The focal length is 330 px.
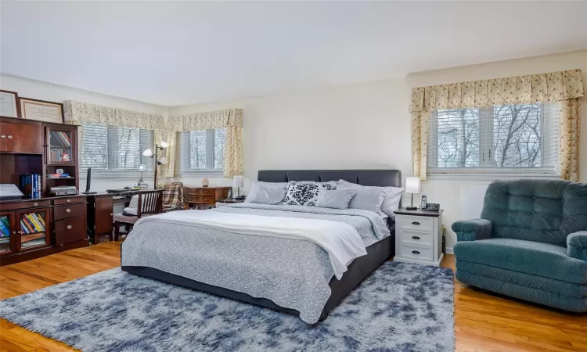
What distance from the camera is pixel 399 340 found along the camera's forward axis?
2.11 meters

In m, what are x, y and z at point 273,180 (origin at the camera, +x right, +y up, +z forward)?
(-0.33, -0.07, 5.34)

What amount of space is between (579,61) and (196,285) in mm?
4694

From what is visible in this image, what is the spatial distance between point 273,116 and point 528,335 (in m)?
4.48

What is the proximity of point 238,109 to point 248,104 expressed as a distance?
0.20m

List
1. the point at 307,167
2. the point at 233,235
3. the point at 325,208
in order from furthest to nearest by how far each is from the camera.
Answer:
the point at 307,167 → the point at 325,208 → the point at 233,235

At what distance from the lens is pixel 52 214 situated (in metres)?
4.43

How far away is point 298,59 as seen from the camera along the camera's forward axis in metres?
3.83

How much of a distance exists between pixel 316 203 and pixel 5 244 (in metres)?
3.87

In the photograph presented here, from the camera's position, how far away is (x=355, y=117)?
4879mm

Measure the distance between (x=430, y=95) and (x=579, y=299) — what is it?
2.75m

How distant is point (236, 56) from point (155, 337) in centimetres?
292

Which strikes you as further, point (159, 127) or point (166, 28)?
point (159, 127)

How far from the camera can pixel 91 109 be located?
17.5 feet

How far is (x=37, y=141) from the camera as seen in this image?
4406 mm

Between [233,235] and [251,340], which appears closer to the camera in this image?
[251,340]

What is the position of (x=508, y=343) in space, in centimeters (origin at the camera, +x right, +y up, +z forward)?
(139, -109, 211)

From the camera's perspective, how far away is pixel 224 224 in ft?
9.66

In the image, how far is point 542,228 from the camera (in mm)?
3145

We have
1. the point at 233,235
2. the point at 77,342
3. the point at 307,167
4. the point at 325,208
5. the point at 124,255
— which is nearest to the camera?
the point at 77,342

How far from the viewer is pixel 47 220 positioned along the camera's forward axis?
4375mm

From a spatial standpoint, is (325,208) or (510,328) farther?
(325,208)

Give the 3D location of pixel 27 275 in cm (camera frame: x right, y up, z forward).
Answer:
(-287, -108, 352)
